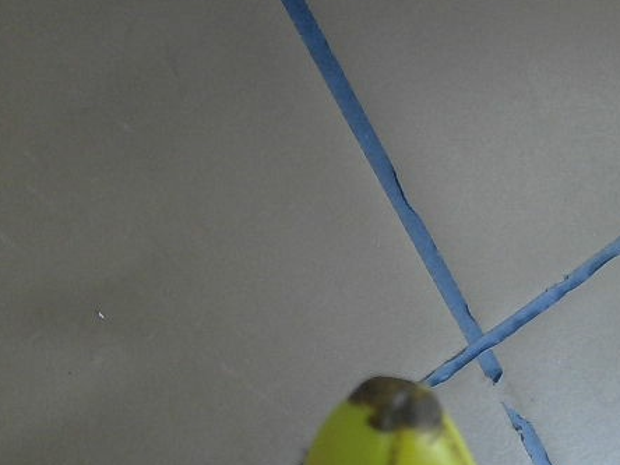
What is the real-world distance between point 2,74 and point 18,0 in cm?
3.2

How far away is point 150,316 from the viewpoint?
1.020 ft

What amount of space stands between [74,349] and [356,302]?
141 millimetres

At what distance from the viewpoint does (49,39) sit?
281mm

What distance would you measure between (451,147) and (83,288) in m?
0.195

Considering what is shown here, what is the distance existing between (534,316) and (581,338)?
3.7 centimetres

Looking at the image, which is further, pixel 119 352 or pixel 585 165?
pixel 585 165

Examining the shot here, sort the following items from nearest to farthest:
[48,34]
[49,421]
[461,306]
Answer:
1. [48,34]
2. [49,421]
3. [461,306]

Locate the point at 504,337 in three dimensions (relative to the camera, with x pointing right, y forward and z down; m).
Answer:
(0.110, 0.365, 0.059)

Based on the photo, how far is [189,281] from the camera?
31.3cm

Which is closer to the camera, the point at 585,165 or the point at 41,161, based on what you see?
the point at 41,161

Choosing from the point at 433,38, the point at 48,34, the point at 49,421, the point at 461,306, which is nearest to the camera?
the point at 48,34

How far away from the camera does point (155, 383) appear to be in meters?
0.316

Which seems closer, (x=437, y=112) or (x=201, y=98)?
(x=201, y=98)

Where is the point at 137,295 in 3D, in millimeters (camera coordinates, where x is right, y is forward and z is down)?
(-82, 308, 30)

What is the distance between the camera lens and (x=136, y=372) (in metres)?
0.313

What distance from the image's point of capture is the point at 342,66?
317mm

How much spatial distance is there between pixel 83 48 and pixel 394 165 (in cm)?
15.6

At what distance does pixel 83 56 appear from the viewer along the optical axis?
0.286m

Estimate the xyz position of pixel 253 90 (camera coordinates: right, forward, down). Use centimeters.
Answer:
(-2.7, 30.7, -6.7)

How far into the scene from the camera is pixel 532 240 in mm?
359

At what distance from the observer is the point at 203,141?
30.5 cm

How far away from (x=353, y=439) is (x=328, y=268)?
189mm
